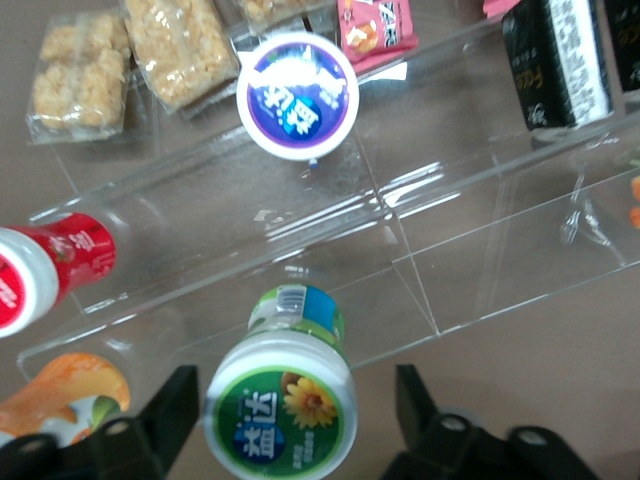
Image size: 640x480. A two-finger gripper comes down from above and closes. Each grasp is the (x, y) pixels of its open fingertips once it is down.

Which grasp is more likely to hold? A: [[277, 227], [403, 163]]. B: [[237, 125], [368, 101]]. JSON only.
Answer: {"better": "B", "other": "misses"}

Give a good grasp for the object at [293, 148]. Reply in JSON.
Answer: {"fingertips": [[235, 138], [370, 77]]}

